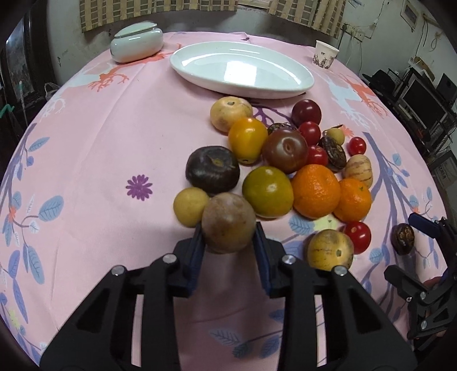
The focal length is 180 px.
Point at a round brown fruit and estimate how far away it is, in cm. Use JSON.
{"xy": [229, 217], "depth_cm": 10.0}
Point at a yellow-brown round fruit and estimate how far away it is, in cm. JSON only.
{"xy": [330, 249], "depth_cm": 10.4}
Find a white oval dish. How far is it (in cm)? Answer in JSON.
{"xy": [227, 67], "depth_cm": 27.8}
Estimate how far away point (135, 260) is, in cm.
10.9
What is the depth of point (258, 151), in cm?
15.3
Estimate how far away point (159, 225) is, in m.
0.13
